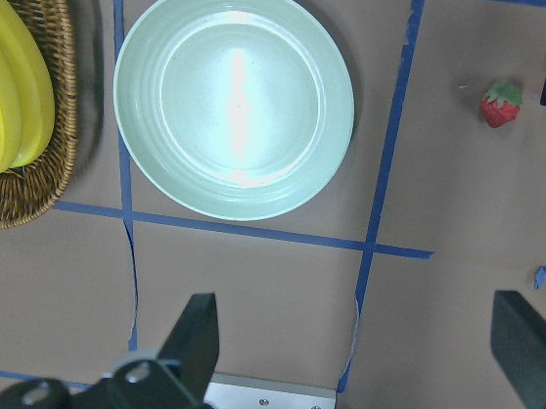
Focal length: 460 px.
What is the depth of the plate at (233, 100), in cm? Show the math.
Real span ≈ 19.4 cm
Opposite edges: (117, 114), (350, 85)
Apparent span = √((350 - 117)² + (114 - 85)²) = 235 px
Distance = focal length · real span / apparent span = 460 · 19.4 / 235 = 38.0 cm
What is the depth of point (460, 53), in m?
0.37
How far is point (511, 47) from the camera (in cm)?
36.4
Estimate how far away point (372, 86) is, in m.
0.38
